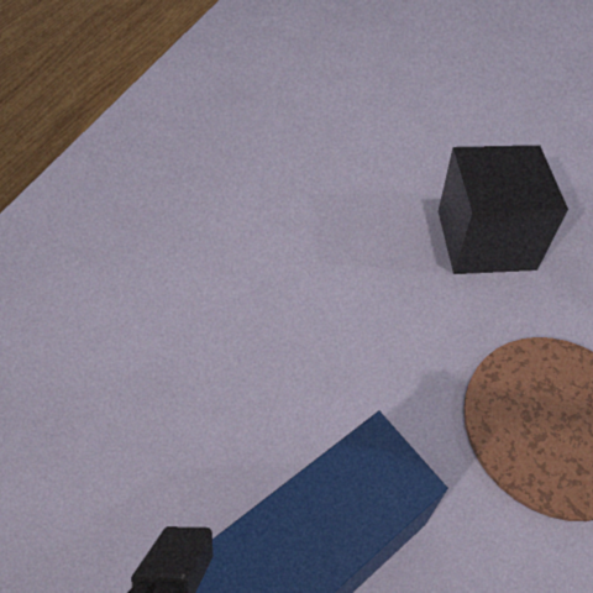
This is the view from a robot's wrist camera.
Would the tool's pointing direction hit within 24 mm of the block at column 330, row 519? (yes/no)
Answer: No
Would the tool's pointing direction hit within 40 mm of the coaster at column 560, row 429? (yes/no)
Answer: No
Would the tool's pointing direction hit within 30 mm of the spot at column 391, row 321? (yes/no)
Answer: Yes
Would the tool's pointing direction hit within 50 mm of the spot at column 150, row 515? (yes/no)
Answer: No
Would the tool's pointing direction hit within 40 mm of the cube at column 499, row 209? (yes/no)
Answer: No
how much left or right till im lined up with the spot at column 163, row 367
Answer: To line the gripper up with the spot at column 163, row 367, it needs to move 112 mm to the left.
